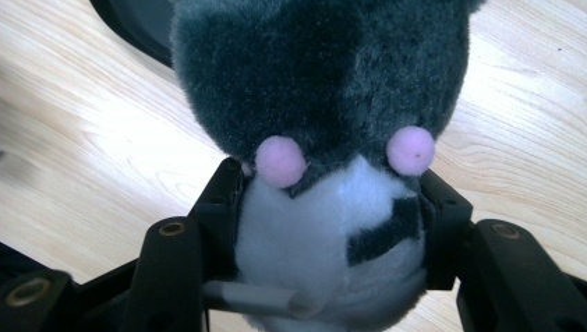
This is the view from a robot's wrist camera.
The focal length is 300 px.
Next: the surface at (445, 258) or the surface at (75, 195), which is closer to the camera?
the surface at (445, 258)

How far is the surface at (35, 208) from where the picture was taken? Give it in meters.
0.287 metres

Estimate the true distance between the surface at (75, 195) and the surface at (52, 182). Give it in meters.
0.026 metres

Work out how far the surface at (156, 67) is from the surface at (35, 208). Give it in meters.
0.182 metres

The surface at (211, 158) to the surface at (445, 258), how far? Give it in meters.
0.221 metres

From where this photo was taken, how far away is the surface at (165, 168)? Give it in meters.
0.272 metres

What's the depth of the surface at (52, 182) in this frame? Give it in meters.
0.282 metres

